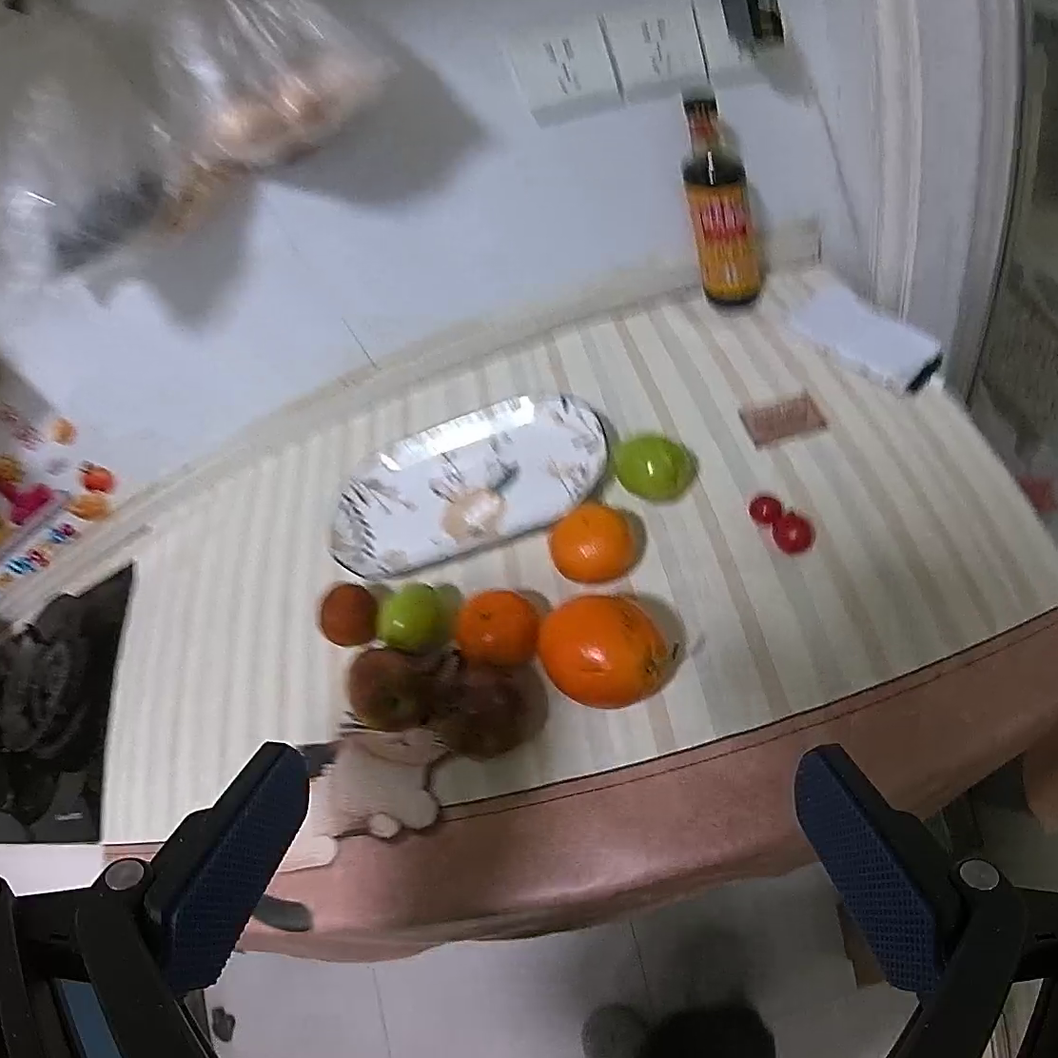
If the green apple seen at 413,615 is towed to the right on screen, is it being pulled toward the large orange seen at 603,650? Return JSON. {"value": "yes"}
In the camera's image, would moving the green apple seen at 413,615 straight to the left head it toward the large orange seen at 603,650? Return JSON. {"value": "no"}
